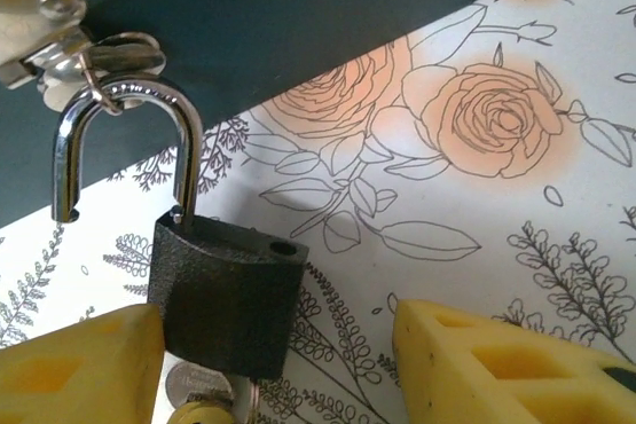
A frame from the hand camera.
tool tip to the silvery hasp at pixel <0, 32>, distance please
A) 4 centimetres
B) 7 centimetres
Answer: B) 7 centimetres
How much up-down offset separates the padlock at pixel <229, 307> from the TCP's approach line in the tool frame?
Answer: Up 1 centimetre.
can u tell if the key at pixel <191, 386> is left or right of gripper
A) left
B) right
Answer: A) left
